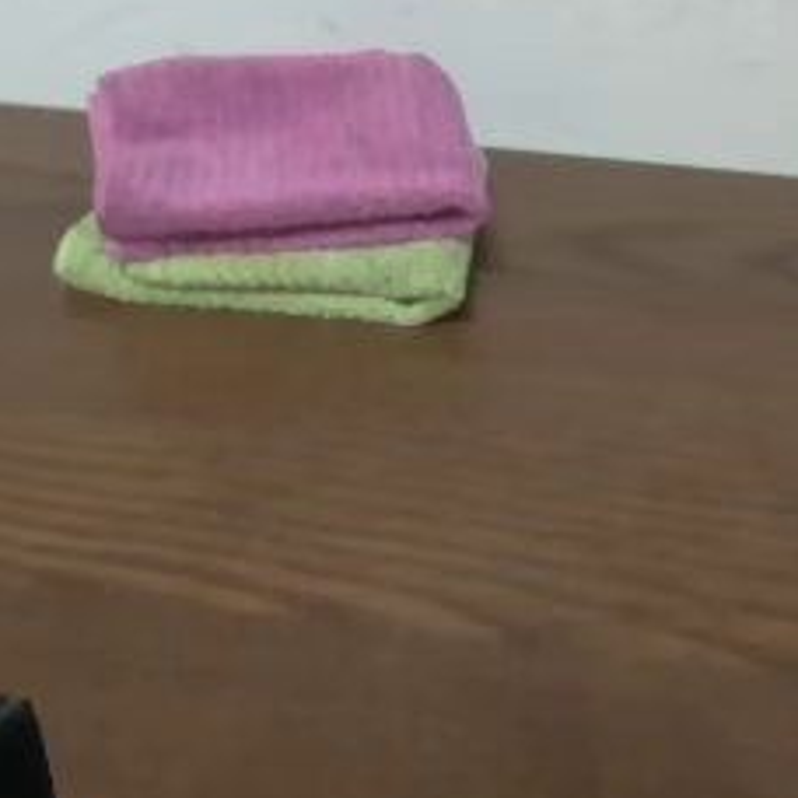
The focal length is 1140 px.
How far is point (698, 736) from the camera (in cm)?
30.0
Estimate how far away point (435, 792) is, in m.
0.28
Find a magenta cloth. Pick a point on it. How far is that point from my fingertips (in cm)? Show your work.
Where the fingertips would meet: pixel (549, 764), depth: about 9.5 cm
Magenta cloth: pixel (285, 152), depth: about 46.7 cm
Ahead = object depth - fingertip depth = 46.7 - 9.5 = 37.2 cm
Right of the fingertips: about -11.2 cm
Down from the fingertips: about -12.0 cm
Total distance = sqrt(ahead^2 + right^2 + down^2) = sqrt(37.2^2 + (-11.2)^2 + (-12.0)^2) = 40.7 cm
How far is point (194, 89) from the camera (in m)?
0.48
